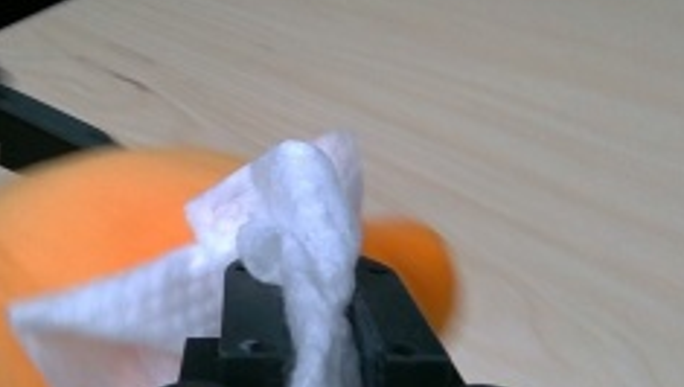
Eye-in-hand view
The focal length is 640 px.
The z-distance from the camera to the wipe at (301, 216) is 95 mm.
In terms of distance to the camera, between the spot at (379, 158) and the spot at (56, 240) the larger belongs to the spot at (379, 158).
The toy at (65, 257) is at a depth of 110 mm.
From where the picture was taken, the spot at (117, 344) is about 98 mm away.
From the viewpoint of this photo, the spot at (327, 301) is 88 mm away.
